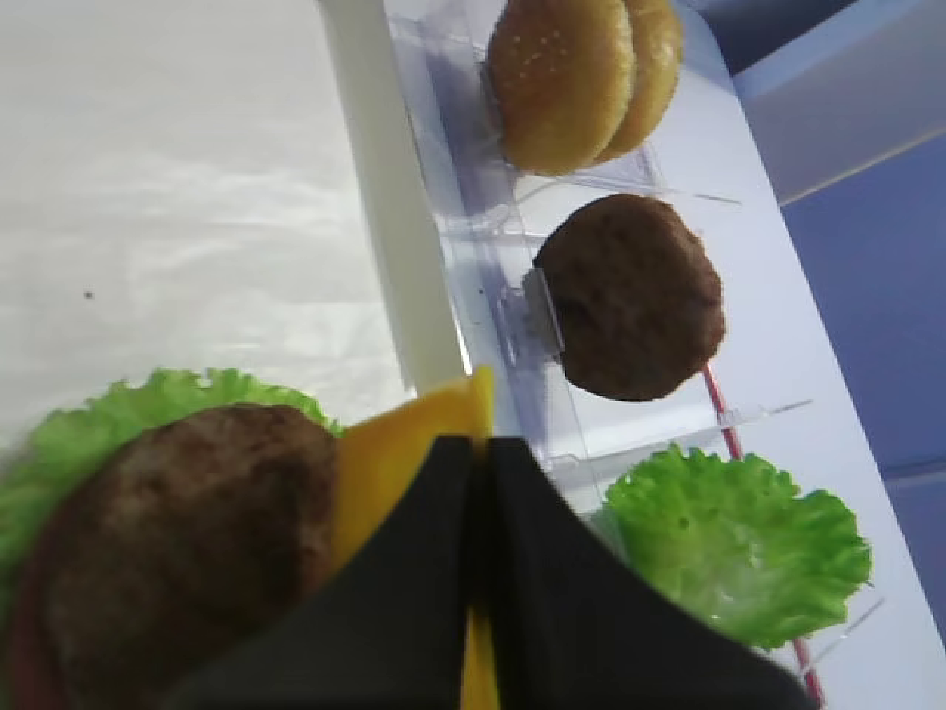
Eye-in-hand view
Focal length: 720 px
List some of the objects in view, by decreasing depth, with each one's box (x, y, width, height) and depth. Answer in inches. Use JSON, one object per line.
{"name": "brown burger bun", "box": [486, 0, 148, 175], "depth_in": 12.1}
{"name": "brown burger patty", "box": [535, 195, 189, 206], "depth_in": 12.0}
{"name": "green lettuce leaf", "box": [606, 448, 266, 201], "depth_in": 11.4}
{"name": "green lettuce leaf", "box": [0, 370, 341, 251], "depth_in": 7.1}
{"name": "brown burger patty", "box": [44, 405, 292, 305], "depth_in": 6.8}

